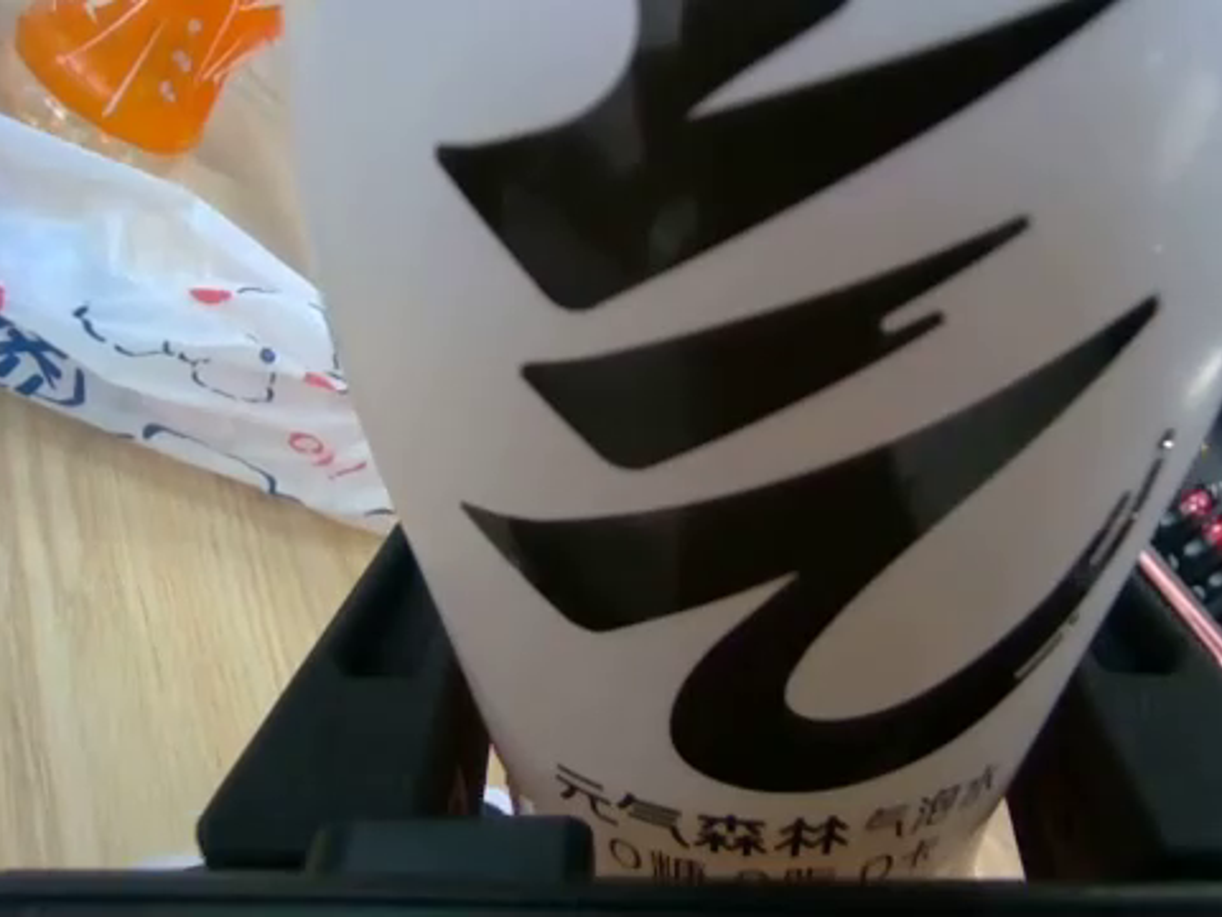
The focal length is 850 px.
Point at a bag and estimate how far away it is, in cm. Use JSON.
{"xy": [57, 276], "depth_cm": 22.0}
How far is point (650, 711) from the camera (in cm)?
6.8
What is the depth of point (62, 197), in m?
0.232
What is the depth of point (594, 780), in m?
0.076
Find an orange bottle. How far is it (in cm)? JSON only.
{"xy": [120, 64], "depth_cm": 31.3}
